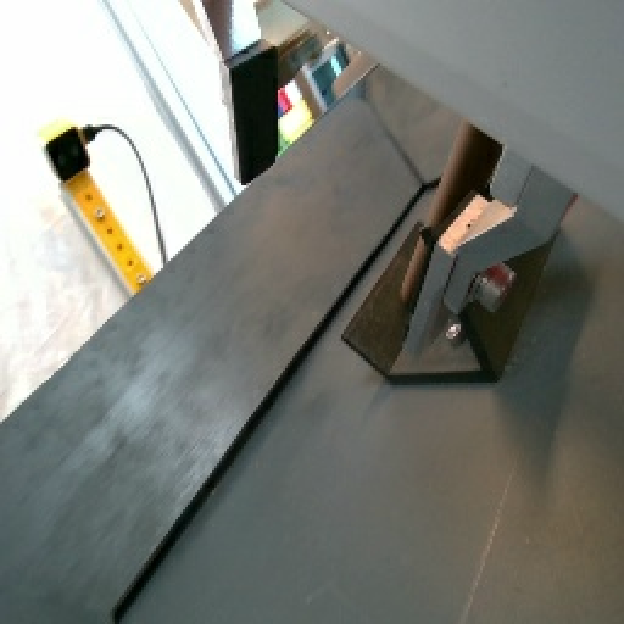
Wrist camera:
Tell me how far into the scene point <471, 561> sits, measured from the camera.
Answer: 5.8 inches.
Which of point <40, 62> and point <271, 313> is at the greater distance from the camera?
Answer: Point <40, 62>.
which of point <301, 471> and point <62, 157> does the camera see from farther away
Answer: Point <62, 157>.
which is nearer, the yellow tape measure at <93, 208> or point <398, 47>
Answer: Point <398, 47>.
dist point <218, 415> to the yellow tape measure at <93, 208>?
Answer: 11.2 inches.
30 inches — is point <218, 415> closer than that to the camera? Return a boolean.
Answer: True
